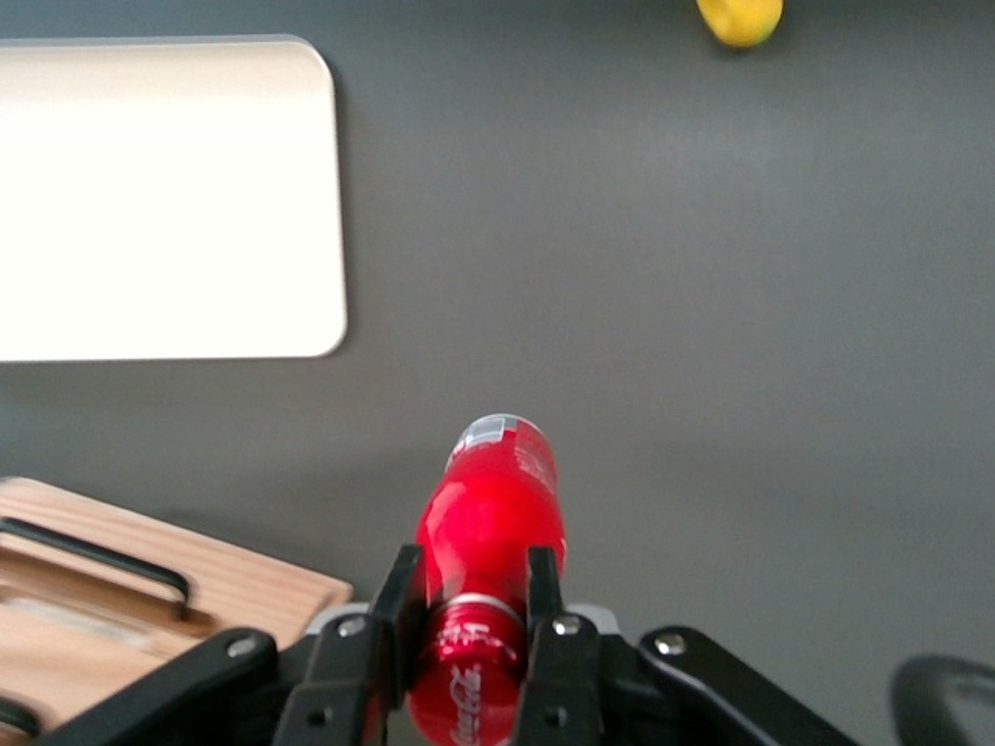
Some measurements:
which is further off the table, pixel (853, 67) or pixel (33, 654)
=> pixel (33, 654)
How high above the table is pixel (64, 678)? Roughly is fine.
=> 0.20 m
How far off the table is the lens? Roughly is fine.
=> 0.54 m
